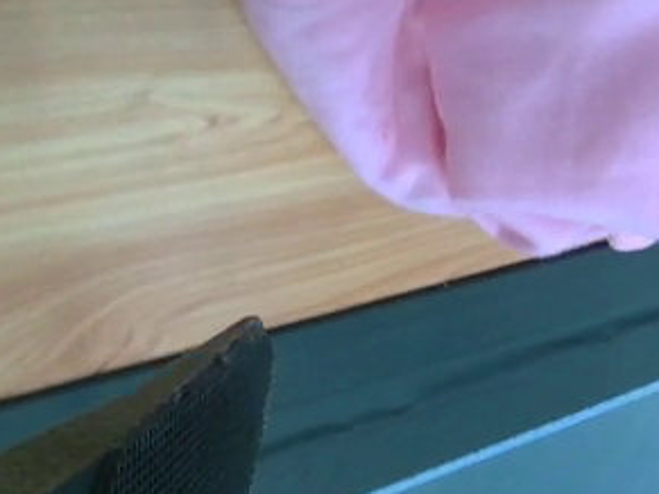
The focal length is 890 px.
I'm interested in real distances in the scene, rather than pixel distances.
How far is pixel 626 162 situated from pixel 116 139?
0.110 meters

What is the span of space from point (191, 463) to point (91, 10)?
0.096 meters

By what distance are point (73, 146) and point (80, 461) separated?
0.114 metres

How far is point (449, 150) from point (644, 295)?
0.188 m

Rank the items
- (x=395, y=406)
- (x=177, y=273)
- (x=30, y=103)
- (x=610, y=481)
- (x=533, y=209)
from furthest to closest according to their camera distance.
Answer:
(x=610, y=481) > (x=395, y=406) > (x=177, y=273) > (x=533, y=209) > (x=30, y=103)

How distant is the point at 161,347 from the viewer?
25.4cm

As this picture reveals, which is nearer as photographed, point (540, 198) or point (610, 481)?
point (540, 198)

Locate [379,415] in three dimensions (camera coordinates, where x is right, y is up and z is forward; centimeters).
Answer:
(1.9, -6.1, 32.6)

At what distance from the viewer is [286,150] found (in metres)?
0.218

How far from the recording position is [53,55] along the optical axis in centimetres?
17.7

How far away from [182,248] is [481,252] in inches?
4.03

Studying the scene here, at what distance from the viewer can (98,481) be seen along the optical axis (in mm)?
89

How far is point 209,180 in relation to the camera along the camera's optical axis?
0.215m

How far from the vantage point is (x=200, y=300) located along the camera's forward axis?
0.806 ft

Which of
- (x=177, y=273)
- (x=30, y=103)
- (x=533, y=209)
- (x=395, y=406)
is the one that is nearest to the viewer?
(x=30, y=103)

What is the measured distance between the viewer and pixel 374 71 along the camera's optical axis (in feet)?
0.618

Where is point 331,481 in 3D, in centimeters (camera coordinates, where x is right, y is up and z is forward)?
(0.2, -9.0, 34.5)

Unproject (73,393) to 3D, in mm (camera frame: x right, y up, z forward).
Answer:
(-67, -39, 250)

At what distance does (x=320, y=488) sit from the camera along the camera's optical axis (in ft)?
1.130

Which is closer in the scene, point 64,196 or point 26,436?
point 64,196

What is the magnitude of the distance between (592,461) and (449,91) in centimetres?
33.4

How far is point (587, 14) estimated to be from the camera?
0.172 m

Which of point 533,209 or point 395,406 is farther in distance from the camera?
point 395,406
